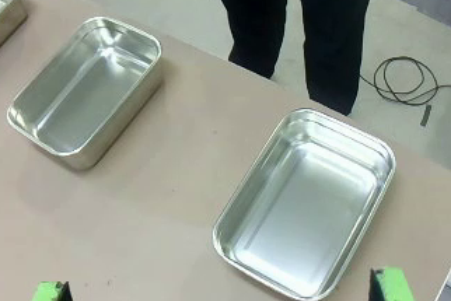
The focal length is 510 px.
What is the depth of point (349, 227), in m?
0.515
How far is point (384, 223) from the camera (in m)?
0.510
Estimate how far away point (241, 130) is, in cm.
57.9
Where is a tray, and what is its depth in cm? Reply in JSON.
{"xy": [292, 228], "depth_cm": 52.2}
